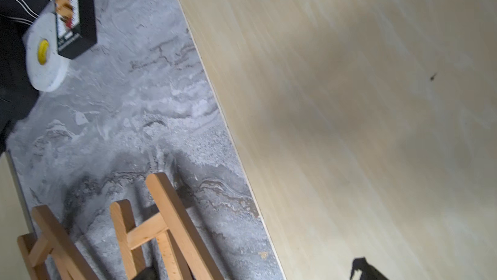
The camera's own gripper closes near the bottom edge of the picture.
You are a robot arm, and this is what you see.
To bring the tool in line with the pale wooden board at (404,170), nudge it right.
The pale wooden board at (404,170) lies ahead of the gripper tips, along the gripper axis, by 3.0 in.
